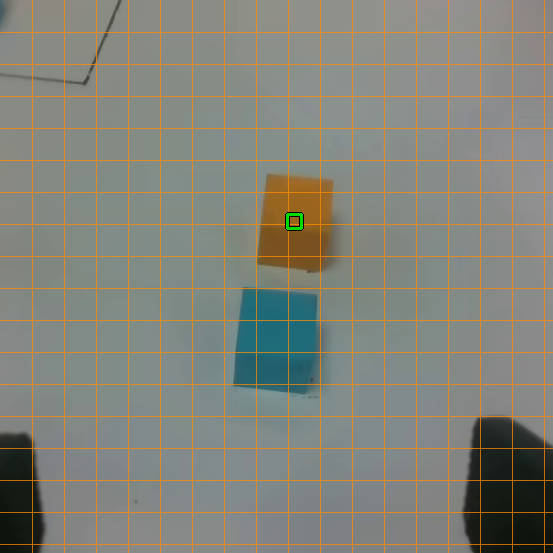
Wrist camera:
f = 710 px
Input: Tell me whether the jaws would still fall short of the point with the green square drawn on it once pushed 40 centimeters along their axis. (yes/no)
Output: no
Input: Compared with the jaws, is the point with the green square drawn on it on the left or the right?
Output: right
